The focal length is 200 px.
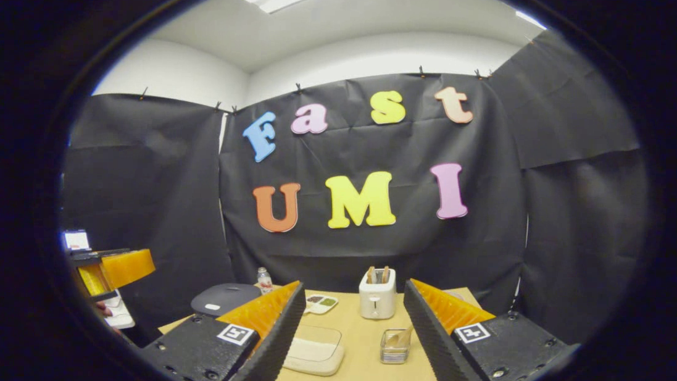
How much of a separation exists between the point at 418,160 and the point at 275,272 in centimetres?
112.8

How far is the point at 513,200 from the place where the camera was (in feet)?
2.53

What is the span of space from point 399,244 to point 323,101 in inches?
43.63

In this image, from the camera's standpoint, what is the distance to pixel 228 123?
1341 millimetres

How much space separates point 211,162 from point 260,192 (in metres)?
0.45

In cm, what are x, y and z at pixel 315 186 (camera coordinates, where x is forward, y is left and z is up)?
(113.9, 13.6, 2.5)

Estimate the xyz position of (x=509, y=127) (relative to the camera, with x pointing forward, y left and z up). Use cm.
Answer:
(78.6, -99.1, 46.1)

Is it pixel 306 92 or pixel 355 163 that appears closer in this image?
pixel 355 163

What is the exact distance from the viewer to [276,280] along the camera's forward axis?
1.09 m

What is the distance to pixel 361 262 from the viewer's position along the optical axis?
0.99 meters

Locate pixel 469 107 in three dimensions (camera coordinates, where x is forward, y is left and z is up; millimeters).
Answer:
(913, -774, 597)

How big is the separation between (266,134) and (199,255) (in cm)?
99.8

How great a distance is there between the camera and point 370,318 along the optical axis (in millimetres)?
605

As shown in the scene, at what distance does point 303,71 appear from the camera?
5.346 ft

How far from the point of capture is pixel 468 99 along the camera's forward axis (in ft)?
2.99

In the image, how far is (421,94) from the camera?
103.7 cm

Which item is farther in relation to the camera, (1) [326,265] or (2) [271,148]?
(2) [271,148]

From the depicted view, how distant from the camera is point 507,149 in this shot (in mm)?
803

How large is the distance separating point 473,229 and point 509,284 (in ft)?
1.63

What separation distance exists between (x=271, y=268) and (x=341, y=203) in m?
0.65

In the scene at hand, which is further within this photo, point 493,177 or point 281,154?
point 281,154
